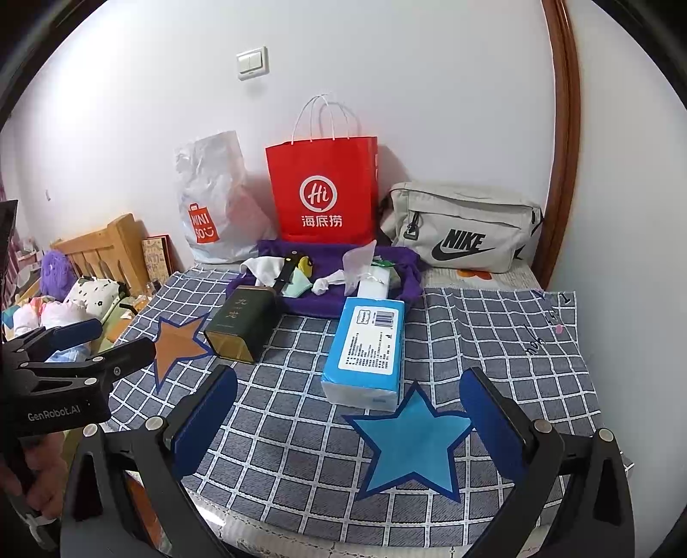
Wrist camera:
Ignoring perspective, the bigger of the blue box at (x=361, y=374) and the grey Nike bag at (x=459, y=227) is the grey Nike bag.
Taking the grey Nike bag at (x=459, y=227) as reference, the purple cloth tray at (x=325, y=256) appears on the left side in the photo.
In image terms, the vertical direction the purple cloth tray at (x=325, y=256) must move to reach the blue box at (x=361, y=374) is down.
For the grey Nike bag at (x=459, y=227) versus the blue box at (x=361, y=374) in the camera frame, the vertical direction is up.
